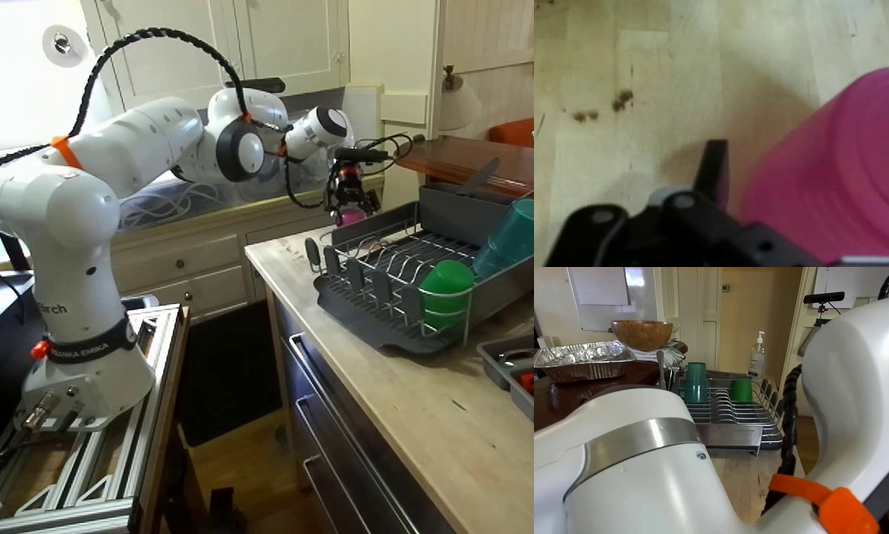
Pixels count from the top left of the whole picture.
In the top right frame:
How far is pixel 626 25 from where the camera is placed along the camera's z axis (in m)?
0.222

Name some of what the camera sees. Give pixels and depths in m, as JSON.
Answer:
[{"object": "pale wooden countertop", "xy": [641, 67], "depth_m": 0.215}]

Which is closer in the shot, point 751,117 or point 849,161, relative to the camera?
point 849,161

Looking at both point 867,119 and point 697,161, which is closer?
point 867,119

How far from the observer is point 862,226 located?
0.406 ft

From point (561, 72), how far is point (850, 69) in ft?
0.457

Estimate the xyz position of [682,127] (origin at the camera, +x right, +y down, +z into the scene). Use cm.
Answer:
(-1.2, -0.3, 20.7)

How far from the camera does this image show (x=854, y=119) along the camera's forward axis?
132 mm

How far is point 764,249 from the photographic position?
0.091 metres

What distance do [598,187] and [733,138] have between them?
6.1 centimetres

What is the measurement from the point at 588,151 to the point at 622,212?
0.291ft

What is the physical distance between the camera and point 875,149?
12.8 cm

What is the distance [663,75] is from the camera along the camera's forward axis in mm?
215

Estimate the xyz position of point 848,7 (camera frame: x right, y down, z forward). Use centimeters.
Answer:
(7.6, -7.0, 24.4)

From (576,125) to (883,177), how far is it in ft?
0.428

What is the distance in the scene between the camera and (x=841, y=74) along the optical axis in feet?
0.748

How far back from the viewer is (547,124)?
200 mm

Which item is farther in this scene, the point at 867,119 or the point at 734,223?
the point at 867,119
